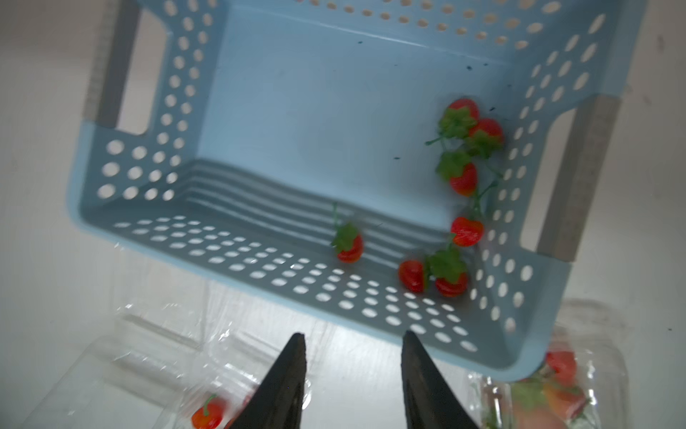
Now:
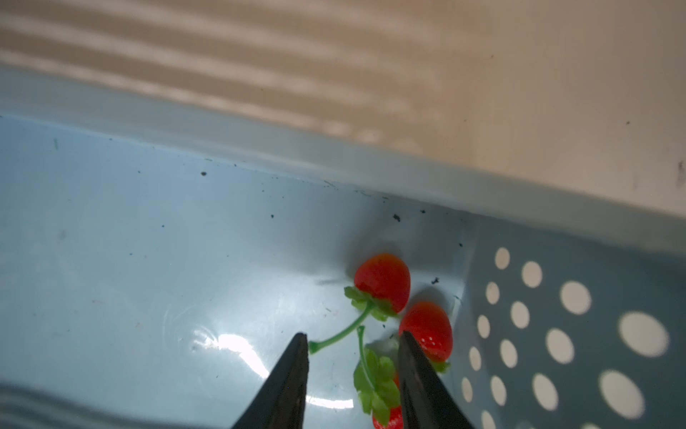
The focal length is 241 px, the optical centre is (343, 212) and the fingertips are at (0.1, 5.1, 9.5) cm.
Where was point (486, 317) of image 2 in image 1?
[528, 106]
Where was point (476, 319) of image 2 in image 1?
[521, 110]
